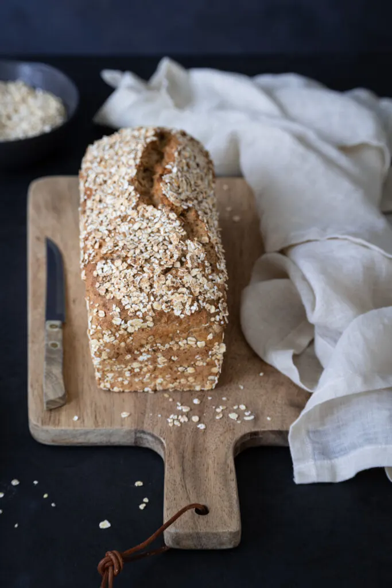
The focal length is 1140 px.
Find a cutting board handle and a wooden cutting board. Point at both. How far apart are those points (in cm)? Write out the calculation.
Cutting board handle: at (204, 487), depth ≈ 88.6 cm
Wooden cutting board: at (151, 412), depth ≈ 93.5 cm
Offset in the image plane ≈ 6.8 cm
Depth offset = 93.5 − 88.6 = 4.9 cm
Straight-line distance = √(offset in the image plane² + depth offset²) = √(6.8² + 4.9²) = 8.4 cm
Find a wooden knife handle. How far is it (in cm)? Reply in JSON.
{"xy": [53, 366], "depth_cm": 95.7}
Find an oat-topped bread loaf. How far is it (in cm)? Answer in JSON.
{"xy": [152, 262], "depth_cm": 91.3}
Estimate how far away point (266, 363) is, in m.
0.984
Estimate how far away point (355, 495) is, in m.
0.908
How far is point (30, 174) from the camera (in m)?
1.200
